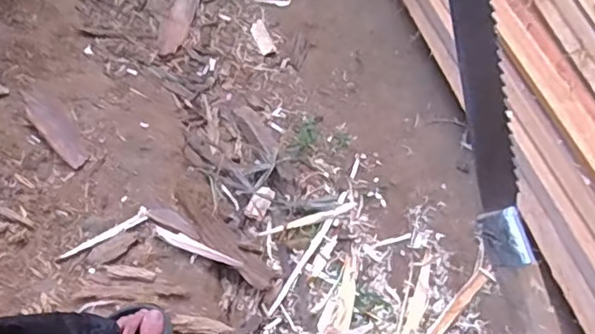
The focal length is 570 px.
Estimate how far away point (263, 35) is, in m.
1.073
